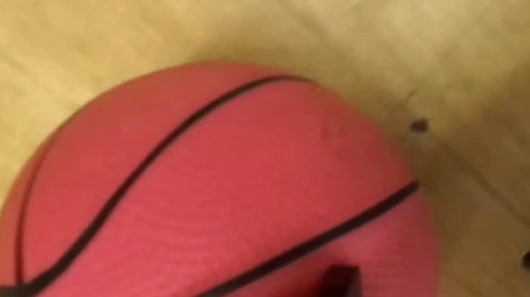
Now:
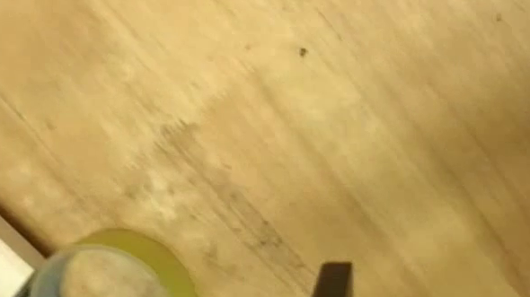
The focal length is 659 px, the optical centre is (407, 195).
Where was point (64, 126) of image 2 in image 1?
out of view
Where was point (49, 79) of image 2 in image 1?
out of view
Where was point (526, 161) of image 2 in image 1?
out of view
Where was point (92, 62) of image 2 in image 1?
out of view
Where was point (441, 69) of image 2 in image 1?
out of view
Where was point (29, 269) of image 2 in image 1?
out of view
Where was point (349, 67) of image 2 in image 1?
out of view
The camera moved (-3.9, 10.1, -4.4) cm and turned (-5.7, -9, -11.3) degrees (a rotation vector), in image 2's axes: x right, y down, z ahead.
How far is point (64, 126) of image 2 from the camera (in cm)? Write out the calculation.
Same point in image 1: out of view, so can't triangulate
Depth ~ 34.8 cm
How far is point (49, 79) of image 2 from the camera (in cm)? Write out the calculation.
Same point in image 1: out of view, so can't triangulate
Depth ~ 34.1 cm
